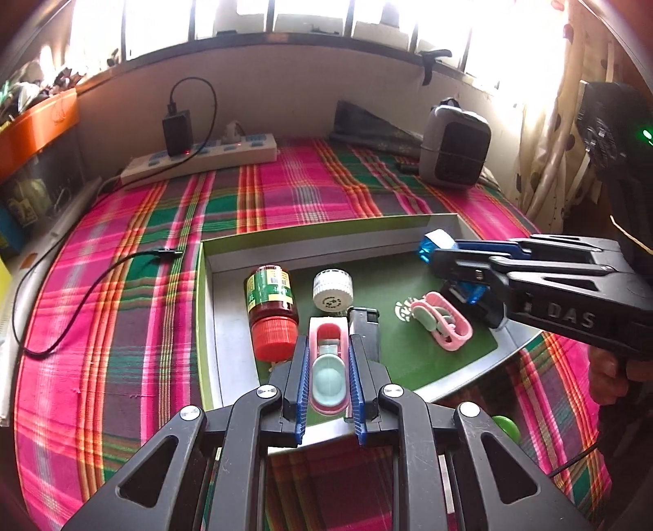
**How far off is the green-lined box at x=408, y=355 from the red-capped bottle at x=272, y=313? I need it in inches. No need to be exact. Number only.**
4

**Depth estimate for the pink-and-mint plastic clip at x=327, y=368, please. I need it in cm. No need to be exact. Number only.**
11

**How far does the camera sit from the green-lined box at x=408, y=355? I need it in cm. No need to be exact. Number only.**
16

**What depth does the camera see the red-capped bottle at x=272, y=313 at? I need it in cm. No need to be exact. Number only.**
14

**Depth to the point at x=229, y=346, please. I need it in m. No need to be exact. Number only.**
0.15

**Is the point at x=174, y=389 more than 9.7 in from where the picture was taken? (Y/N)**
N

